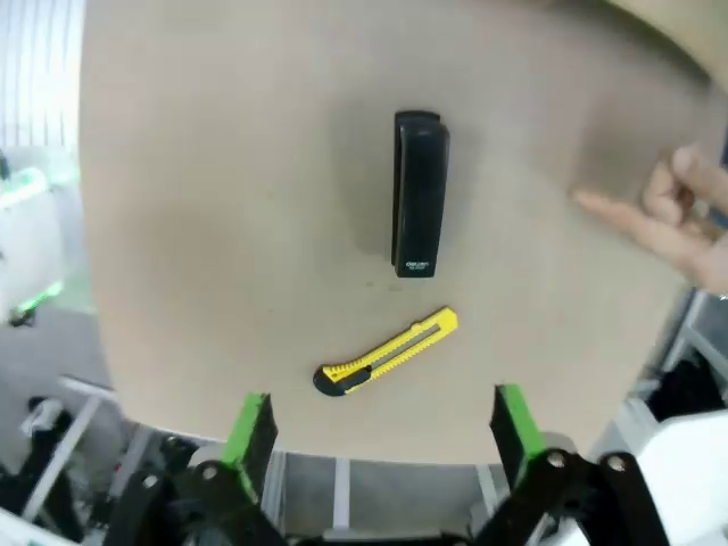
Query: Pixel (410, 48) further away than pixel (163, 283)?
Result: no
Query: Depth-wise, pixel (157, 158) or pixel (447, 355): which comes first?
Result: Pixel (157, 158), I think.
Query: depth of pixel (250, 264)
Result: Somewhere near 13.1 inches.
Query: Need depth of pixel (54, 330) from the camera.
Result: Pixel (54, 330) sits about 54.2 inches away.
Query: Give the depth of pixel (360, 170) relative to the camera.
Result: Around 11.9 inches.
